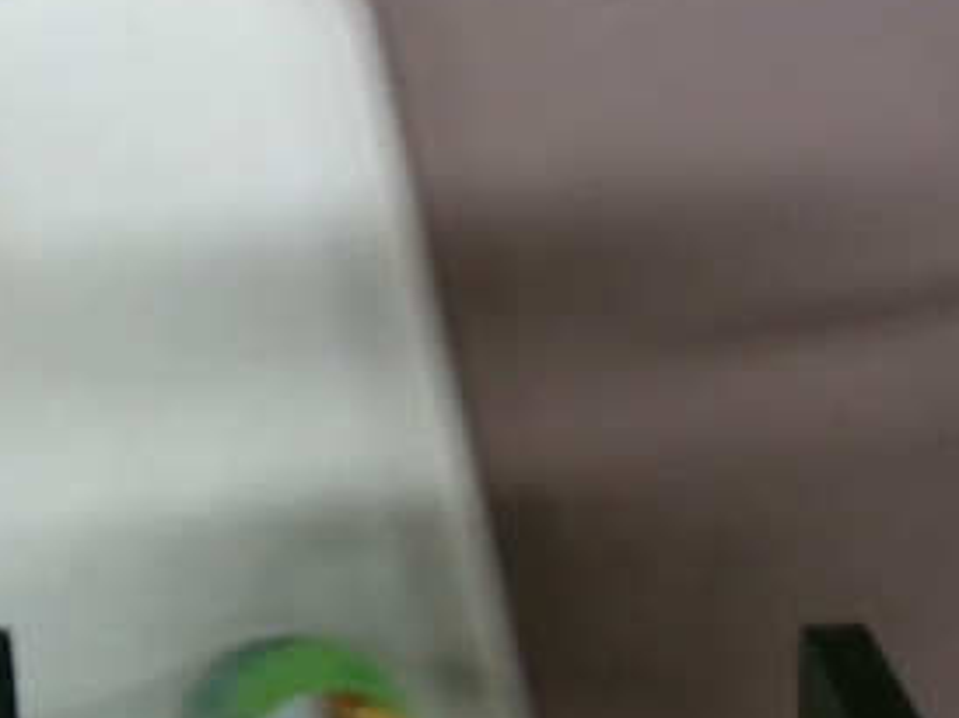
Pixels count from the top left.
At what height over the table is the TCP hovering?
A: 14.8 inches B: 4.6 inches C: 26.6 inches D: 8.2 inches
B
